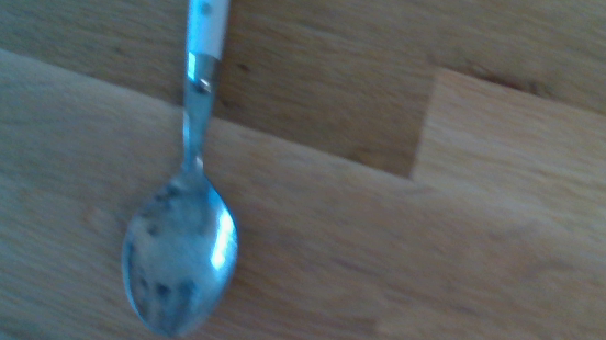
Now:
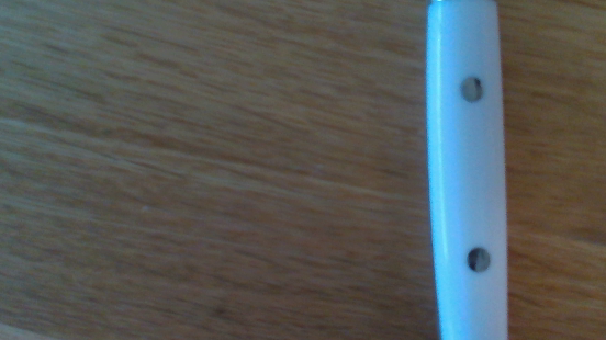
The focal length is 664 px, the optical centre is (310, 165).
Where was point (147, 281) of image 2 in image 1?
[80, 32]
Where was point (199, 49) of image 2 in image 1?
out of view
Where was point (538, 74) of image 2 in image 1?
out of view
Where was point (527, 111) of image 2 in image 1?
out of view
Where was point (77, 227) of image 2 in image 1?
[43, 2]
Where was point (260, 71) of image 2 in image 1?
out of view
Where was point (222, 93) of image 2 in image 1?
out of view
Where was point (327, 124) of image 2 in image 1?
out of view
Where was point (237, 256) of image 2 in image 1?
[128, 22]
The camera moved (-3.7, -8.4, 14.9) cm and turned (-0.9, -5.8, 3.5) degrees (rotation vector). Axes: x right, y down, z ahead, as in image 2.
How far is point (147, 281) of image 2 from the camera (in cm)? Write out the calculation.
In image 1: (80, 32)
Lens distortion: small
Without the rotation = (80, 32) rotated by (0.9, 5.8, -3.5) degrees = (145, 37)
Shift in y = 37 - 281 = -244 px
Pixels from centre = 37 - 165 = -128 px
Depth = (focal length · move down - pixels from centre · move ahead) / shift = (664 · (-8.4) - (-128) · 14.9) / (-244) = (-5577.6 - (-1907.2)) / (-244) = -3670.4 / (-244) = 15.0 cm
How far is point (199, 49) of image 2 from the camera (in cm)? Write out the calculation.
In image 1: out of view, so can't triangulate
Estimated depth ≈ 15.5 cm
